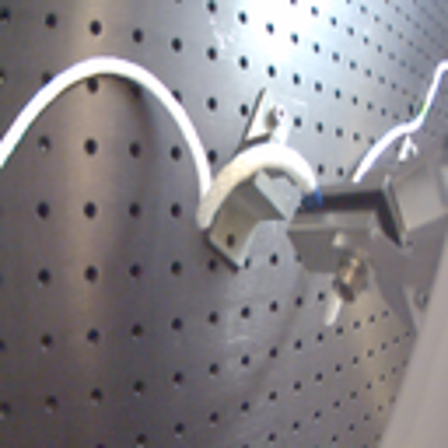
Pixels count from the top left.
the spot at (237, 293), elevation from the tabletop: 0.0 centimetres.
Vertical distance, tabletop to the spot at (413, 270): 13.6 centimetres.
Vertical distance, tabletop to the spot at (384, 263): 12.6 centimetres.
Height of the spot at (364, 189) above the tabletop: 11.2 centimetres.
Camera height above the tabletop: 18.0 centimetres.
